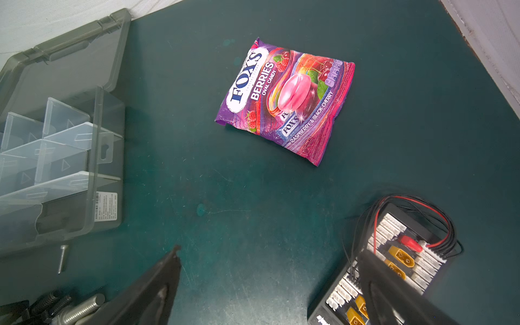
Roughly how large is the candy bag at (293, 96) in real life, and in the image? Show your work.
Actual span: about 14.1 cm
Edge pixels: (239, 73), (336, 115)
Span in pixels = sqrt((336 - 239)^2 + (115 - 73)^2) = 106 px
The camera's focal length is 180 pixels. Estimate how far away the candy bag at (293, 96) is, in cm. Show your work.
Depth = focal length * actual span / span in pixels = 180 * 14.1 / 106 = 23.9 cm
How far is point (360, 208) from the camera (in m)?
0.208
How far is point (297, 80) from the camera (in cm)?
22.7
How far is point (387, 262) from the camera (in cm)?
17.5
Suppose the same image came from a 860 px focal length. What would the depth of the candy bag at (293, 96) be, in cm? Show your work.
Depth = focal length * actual span / span in pixels = 860 * 14.1 / 106 = 114.4 cm
